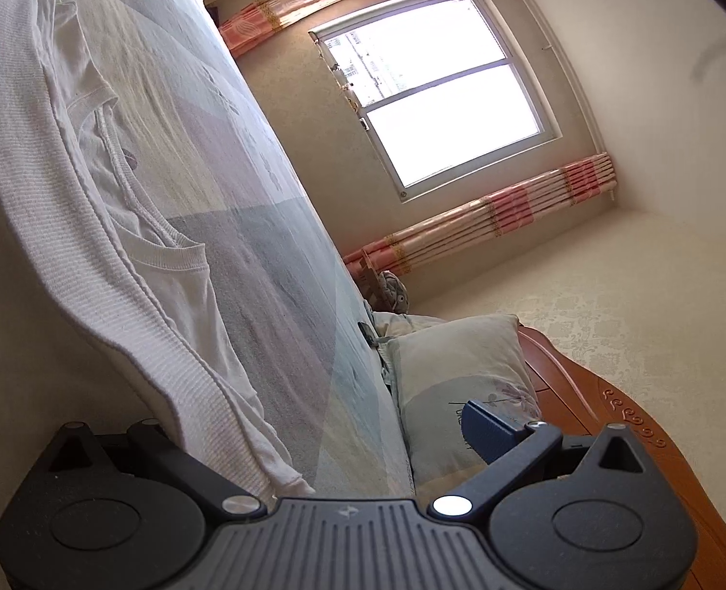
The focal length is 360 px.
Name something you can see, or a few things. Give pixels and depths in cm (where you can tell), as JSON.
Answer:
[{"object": "striped curtain", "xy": [494, 217], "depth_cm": 223.8}, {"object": "T-shirt", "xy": [124, 236]}]

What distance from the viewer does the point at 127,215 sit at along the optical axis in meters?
0.19

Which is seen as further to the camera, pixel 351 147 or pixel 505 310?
pixel 351 147

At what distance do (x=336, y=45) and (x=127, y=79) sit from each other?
240.4cm

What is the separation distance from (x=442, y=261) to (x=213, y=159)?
2126mm

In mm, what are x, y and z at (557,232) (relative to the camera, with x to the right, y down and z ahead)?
(1450, -487, 2380)

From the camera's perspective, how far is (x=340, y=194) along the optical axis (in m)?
2.28

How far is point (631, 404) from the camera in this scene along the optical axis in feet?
2.77

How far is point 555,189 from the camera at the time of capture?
2.21 m

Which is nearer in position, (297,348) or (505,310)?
(297,348)

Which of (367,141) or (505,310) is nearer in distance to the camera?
(505,310)

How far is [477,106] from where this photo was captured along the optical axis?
225.8cm

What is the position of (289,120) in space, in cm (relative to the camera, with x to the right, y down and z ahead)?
(-46.8, -114.7, 211.9)

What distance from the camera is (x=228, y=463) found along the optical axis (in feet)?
0.35

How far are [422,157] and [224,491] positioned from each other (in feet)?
8.31

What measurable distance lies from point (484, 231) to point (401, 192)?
2.002ft

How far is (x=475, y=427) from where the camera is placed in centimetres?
11.6

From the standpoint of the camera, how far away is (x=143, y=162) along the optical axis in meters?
0.23
